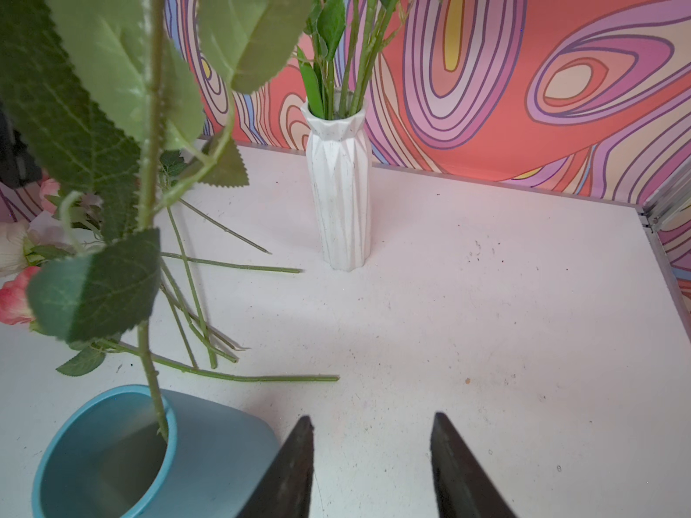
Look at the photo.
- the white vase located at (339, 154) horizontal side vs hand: left
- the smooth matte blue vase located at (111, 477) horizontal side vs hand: left
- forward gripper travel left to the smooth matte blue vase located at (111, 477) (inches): 2.2
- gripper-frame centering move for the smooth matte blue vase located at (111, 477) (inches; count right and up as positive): -7.0, -4.9
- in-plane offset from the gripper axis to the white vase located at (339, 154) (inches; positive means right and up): -1.5, 1.6
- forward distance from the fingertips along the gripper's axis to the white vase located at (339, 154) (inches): 11.3
